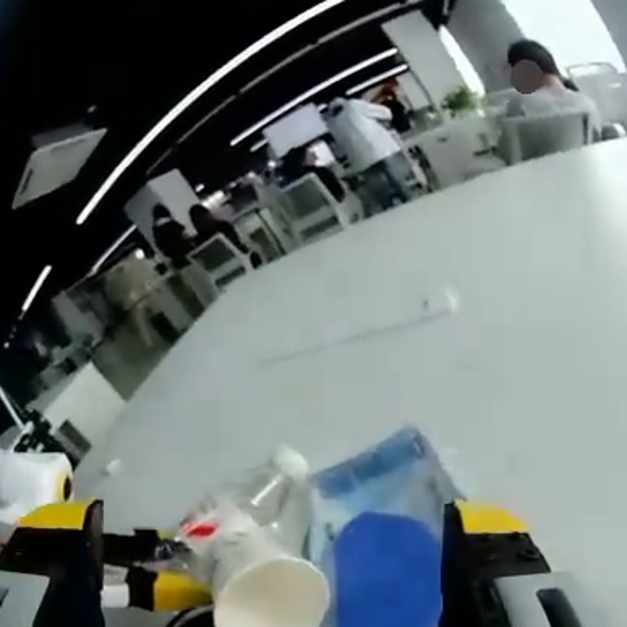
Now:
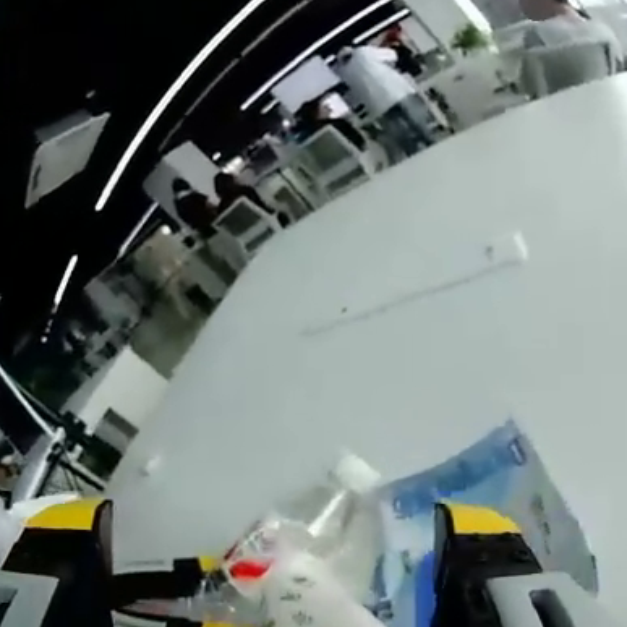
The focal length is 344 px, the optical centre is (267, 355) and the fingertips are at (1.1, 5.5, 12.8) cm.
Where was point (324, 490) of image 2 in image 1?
[266, 474]
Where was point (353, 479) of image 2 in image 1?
[290, 467]
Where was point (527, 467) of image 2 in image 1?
[426, 459]
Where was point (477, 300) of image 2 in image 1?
[409, 341]
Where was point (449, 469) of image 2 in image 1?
[365, 460]
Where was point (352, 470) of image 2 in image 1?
[290, 460]
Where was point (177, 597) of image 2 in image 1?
[136, 560]
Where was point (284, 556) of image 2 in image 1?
[230, 519]
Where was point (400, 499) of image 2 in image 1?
[326, 484]
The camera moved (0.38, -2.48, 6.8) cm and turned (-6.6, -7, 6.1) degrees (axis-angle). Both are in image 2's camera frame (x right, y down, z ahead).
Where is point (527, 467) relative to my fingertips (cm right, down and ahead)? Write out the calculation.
In image 1: (426, 459)
Lens distortion: too large to triangulate
Depth by eye ≈ 13.9 cm
Right of the camera ≈ 14.0 cm
Down from the camera ≈ 6.1 cm
Offset = (right, down, depth) - fingertips = (14.0, 6.1, 13.9) - (1.1, 5.5, 12.8) = (12.9, 0.6, 1.1) cm
Between the fingers? no
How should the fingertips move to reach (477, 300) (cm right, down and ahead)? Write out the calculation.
In image 1: (409, 341)
Lens distortion: too large to triangulate
Depth by eye ≈ 27.6 cm
Right of the camera ≈ 19.6 cm
Down from the camera ≈ -5.1 cm
Offset = (right, down, depth) - fingertips = (19.6, -5.1, 27.6) - (1.1, 5.5, 12.8) = (18.5, -10.6, 14.8) cm
Between the fingers? no
